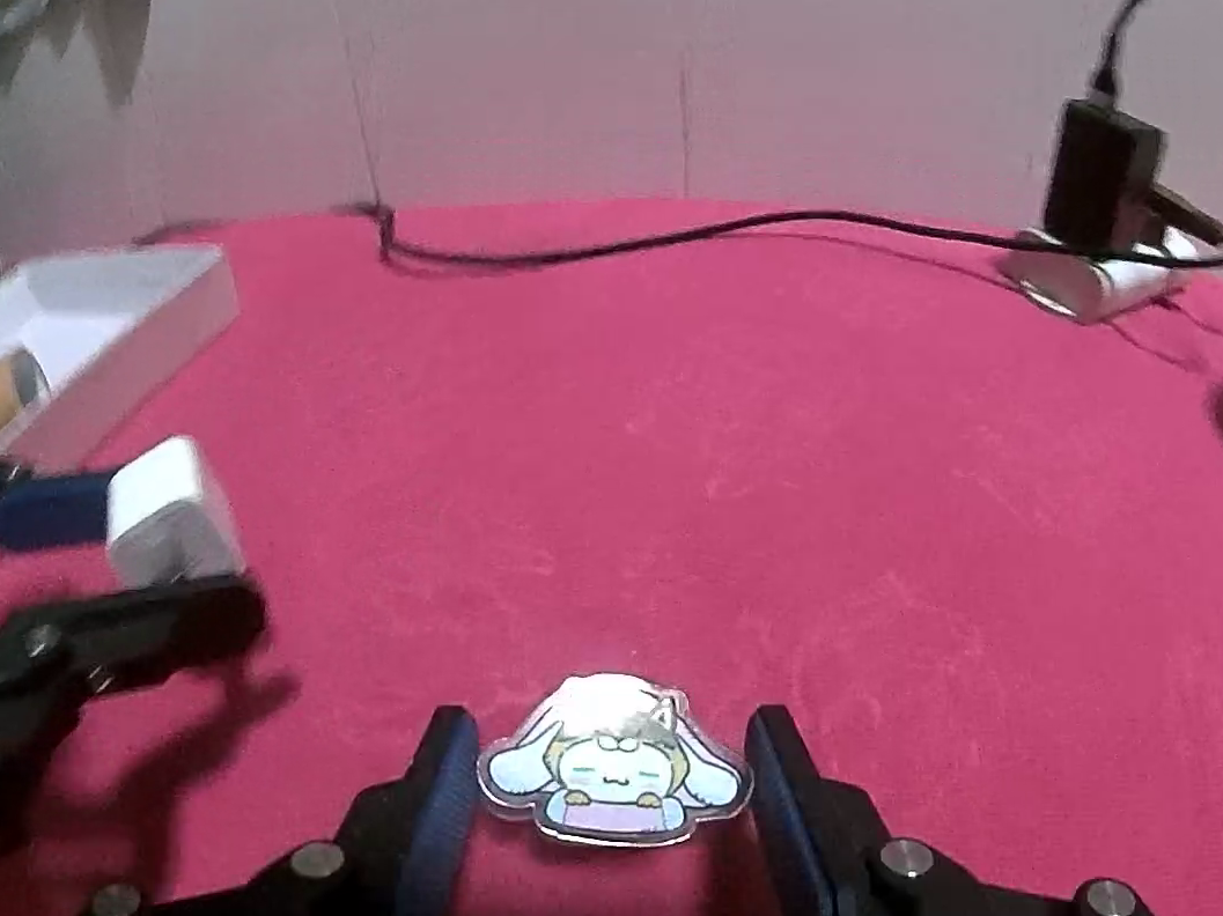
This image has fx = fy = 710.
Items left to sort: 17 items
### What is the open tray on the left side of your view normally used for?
It is normally used for holding or storing small items.

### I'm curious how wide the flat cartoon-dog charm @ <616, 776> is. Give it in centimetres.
3.1 cm

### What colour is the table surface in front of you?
Pinkish red.

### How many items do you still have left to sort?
17 items

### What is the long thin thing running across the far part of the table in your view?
It is a black cable.

